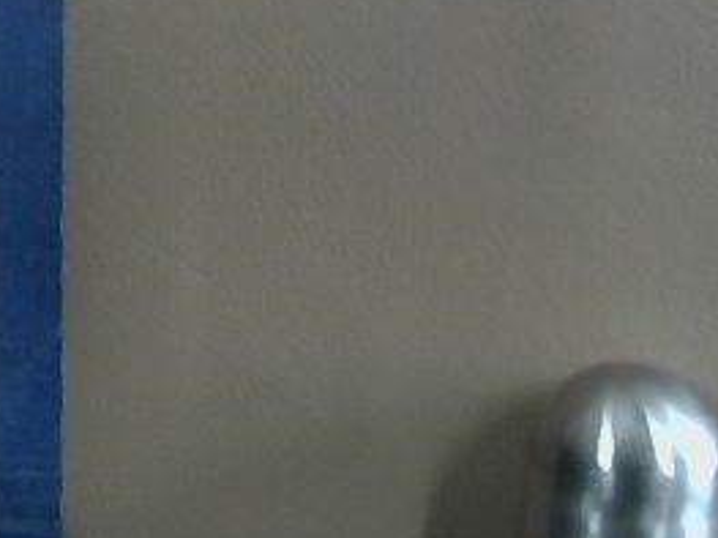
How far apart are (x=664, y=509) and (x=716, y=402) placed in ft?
0.060

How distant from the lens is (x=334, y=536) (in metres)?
0.171

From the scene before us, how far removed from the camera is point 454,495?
16.8 centimetres

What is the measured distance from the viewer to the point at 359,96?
6.19 inches

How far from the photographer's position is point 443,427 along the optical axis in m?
0.166

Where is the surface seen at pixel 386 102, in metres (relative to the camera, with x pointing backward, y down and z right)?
(-0.157, -0.021, 0.003)

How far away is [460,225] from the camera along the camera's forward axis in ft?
0.524

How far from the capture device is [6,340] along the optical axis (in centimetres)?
17.0

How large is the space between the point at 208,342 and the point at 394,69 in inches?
1.68

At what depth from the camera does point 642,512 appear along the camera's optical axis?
0.151 m

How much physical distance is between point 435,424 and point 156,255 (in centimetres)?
4.2

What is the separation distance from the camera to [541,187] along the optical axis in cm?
15.7

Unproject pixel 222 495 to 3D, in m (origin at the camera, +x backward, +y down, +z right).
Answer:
(-0.172, 0.029, -0.018)

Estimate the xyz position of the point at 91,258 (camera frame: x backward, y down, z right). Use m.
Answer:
(-0.166, -0.002, -0.034)

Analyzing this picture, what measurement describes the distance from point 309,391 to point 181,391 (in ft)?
0.055

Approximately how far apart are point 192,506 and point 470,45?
0.071m

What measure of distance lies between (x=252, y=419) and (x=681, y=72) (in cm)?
7.0

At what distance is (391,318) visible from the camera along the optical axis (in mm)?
163
